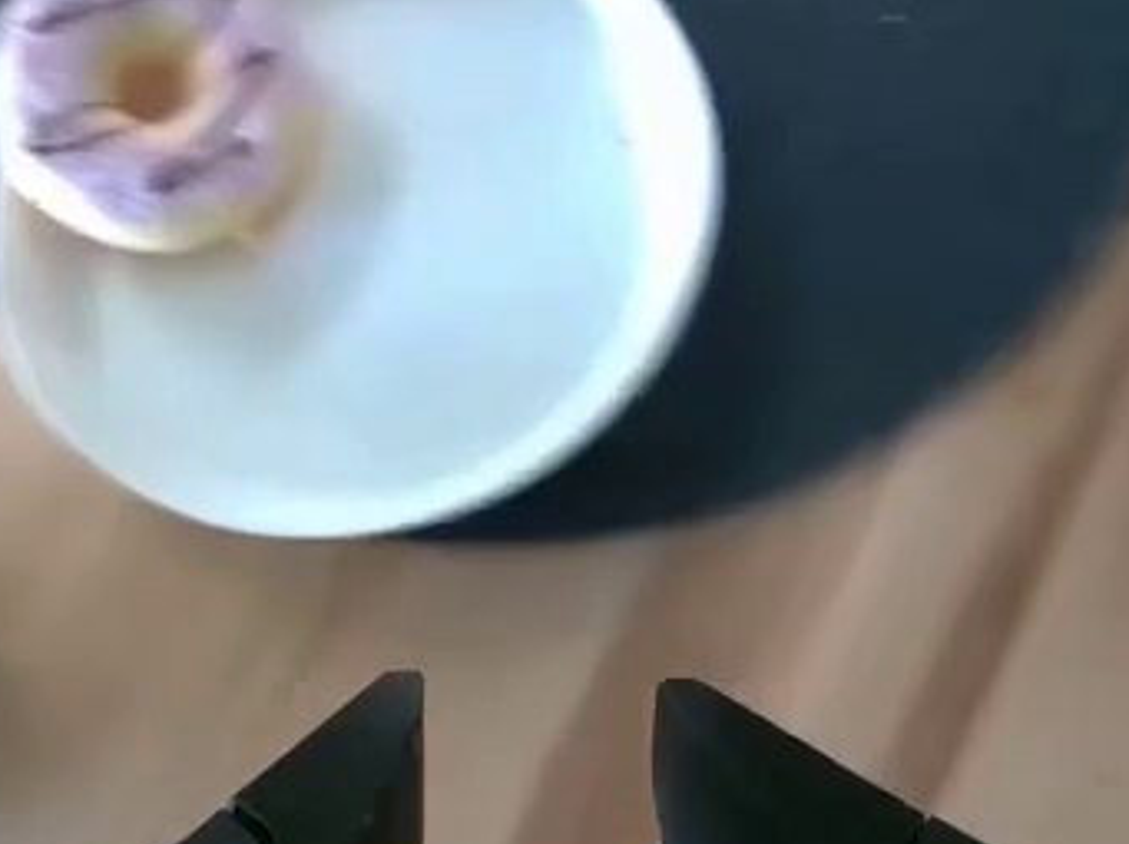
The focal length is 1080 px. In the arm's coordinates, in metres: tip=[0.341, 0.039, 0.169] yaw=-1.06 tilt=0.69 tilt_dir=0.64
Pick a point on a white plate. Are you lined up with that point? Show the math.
White plate: at (455, 306)
Going straight down, the gripper lands at: (575, 840)
Gap right in the image ≈ -0.028 m
Gap up in the image ≈ 0.138 m
Image right, in the arm's axes = (cos(yaw), sin(yaw)) = (cos(-1.06), sin(-1.06)) = (0.489, -0.872)
Image up, in the arm's axes = (-sin(yaw), cos(yaw)) = (0.872, 0.489)
Move = gap right × image right + gap up × image up = -0.028 × (0.489, -0.872) + 0.138 × (0.872, 0.489) = (0.107, 0.092) m
Target = tip + move = (0.341, 0.039) + (0.107, 0.092) = (0.448, 0.131) m
Length of the move = √(0.107² + 0.092²) = 0.141 m
Lined up (within 0.02 m)? 0.141 ≥ 0.02, so no
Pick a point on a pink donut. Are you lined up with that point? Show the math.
Pink donut: at (153, 91)
Going straight down, the gripper lands at: (575, 840)
Gap right in the image ≈ -0.102 m
Gap up in the image ≈ 0.184 m
Image right, in the arm's axes = (cos(yaw), sin(yaw)) = (cos(-1.06), sin(-1.06)) = (0.489, -0.872)
Image up, in the arm's axes = (-sin(yaw), cos(yaw)) = (0.872, 0.489)
Move = gap right × image right + gap up × image up = -0.102 × (0.489, -0.872) + 0.184 × (0.872, 0.489) = (0.111, 0.179) m
Target = tip + move = (0.341, 0.039) + (0.111, 0.179) = (0.452, 0.218) m
Length of the move = √(0.111² + 0.179²) = 0.211 m
Lined up (within 0.02 m)? 0.211 ≥ 0.02, so no
